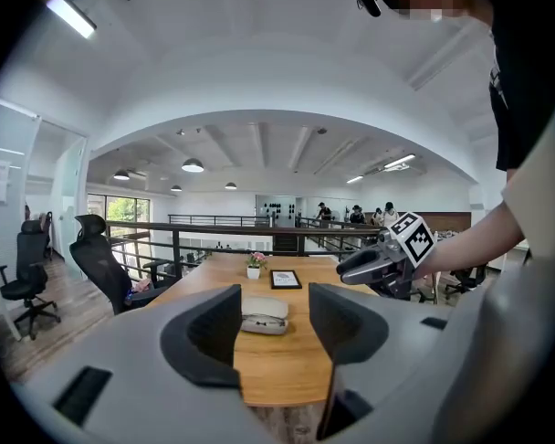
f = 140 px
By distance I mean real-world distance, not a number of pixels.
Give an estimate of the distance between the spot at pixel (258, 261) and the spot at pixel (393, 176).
Roughly 6.64m
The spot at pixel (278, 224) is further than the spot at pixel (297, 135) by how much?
Roughly 2.26m
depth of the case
Roughly 0.41m
